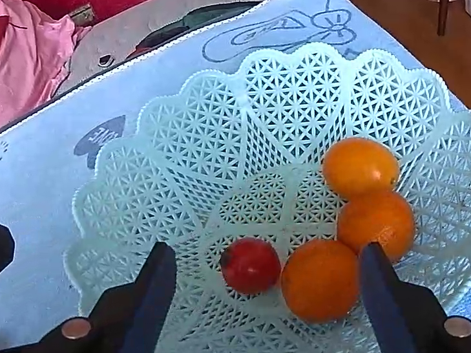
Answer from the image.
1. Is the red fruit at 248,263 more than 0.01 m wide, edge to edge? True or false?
true
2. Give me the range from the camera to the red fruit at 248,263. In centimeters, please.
18.6 cm
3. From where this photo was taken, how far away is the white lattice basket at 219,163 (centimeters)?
26.5 cm
